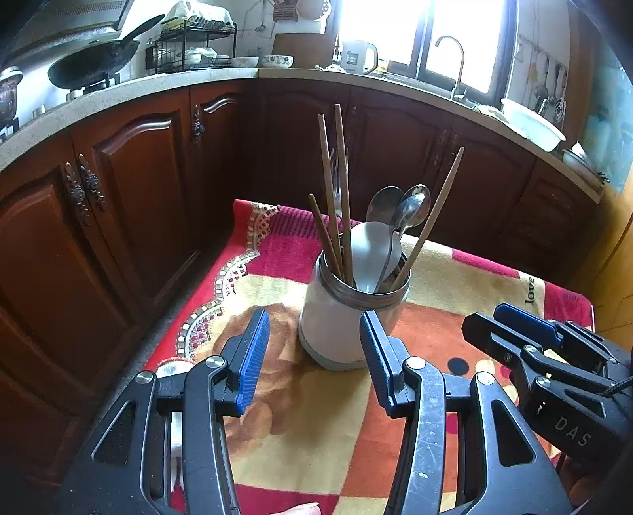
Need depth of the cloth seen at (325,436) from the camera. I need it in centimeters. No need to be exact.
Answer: 20 cm.
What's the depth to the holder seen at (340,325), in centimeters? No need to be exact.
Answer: 20 cm.
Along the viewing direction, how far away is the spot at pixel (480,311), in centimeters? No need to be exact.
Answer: 32 cm.
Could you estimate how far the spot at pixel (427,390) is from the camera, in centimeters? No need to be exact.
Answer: 6 cm.
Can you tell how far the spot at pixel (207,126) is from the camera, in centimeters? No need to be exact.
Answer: 68 cm.
